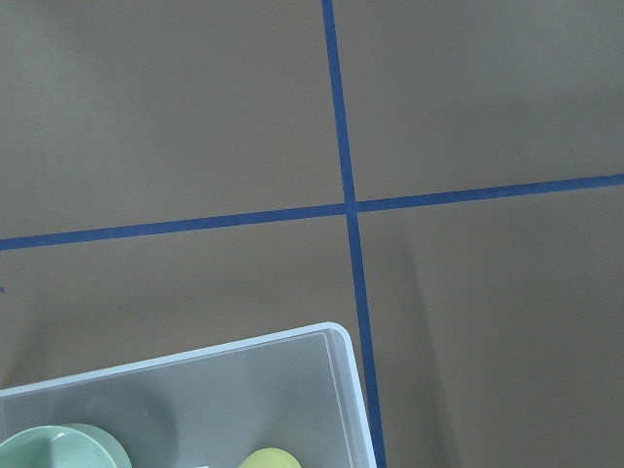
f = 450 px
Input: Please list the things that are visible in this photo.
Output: A grey surface with blue lines, a grey tray, a pale green round object and a yellow-green object.
Input: Straight-line distance, the spot at (456,234) to the spot at (330,183) (millimetres)? No need to be exact. Use a full sentence.
Output: The 3D distance between the spot at (456,234) and the spot at (330,183) comes to 122 millimetres.
Input: distance from camera to the spot at (58,450) (millimetres)? No need to be exact. Use a full sentence.
Output: The distance from the camera to the spot at (58,450) is 387 millimetres.
Input: Compute the norm of the vector from the spot at (62,253) to the spot at (390,360). (in millimetres) No need to be exact. Use a full sentence.
Output: The distance separating the spot at (62,253) and the spot at (390,360) is roughly 307 millimetres.
Input: Checking: how far is the spot at (112,188) from the spot at (58,450) (millimetres)? No need to be exact. Use a full sentence.
Output: Measured point to point, the spot at (112,188) and the spot at (58,450) are 233 millimetres apart.
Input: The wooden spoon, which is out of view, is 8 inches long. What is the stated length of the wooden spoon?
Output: 8 inches
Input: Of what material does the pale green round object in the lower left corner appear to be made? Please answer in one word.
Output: Plastic
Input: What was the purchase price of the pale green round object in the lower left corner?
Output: The photo does not show its price, so I cannot tell.
